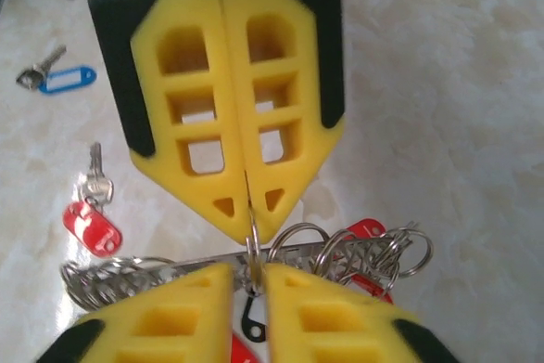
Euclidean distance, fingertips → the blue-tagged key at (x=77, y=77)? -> 11.3 in
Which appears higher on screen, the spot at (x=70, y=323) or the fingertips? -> The fingertips
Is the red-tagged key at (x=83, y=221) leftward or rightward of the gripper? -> Left
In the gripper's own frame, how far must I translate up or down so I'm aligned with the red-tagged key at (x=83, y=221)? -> Down 3.6 in
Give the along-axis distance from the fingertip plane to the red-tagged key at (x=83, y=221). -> 5.6 in
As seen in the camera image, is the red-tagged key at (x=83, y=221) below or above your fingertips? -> Above
